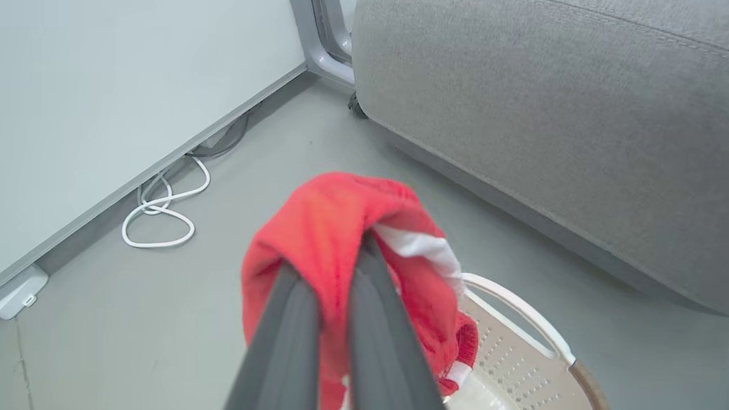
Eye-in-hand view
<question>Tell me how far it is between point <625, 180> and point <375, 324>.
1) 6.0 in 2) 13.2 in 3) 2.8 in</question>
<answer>2) 13.2 in</answer>
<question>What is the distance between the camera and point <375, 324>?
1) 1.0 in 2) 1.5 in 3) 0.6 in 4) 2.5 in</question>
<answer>4) 2.5 in</answer>
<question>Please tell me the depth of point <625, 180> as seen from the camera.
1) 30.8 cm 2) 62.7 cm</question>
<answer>1) 30.8 cm</answer>
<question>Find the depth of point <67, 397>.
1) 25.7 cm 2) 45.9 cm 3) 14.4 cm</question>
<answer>2) 45.9 cm</answer>
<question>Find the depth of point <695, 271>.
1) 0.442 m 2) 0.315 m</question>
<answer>2) 0.315 m</answer>
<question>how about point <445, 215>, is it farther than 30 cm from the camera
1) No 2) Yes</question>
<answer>2) Yes</answer>
